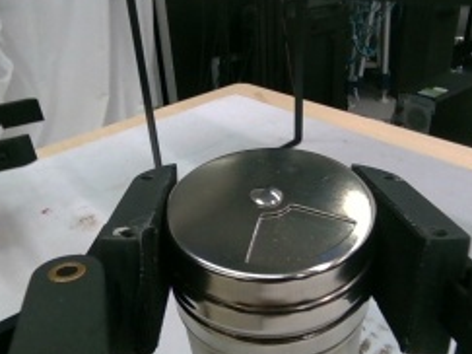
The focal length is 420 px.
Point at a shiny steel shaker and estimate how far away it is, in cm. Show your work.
Pixel: (272, 207)
Endpoints: (173, 278), (366, 278)
Apparent size = 366 - 173 = 193 px
True size: about 3.5 cm
Depth = focal length * true size / apparent size = 420 * 3.5 / 193 = 7.6 cm
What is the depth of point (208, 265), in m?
0.071
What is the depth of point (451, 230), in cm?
7.2
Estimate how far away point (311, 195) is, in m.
0.085
